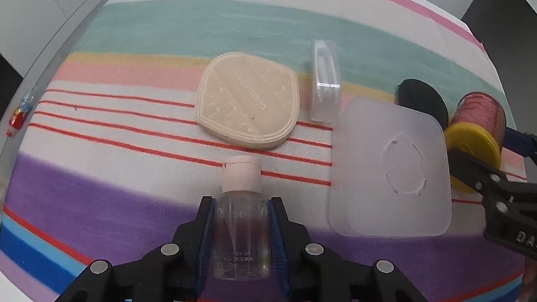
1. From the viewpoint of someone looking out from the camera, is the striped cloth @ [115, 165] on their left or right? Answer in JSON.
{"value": "left"}
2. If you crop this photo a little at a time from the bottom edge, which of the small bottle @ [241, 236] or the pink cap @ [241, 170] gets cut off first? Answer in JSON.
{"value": "the small bottle"}
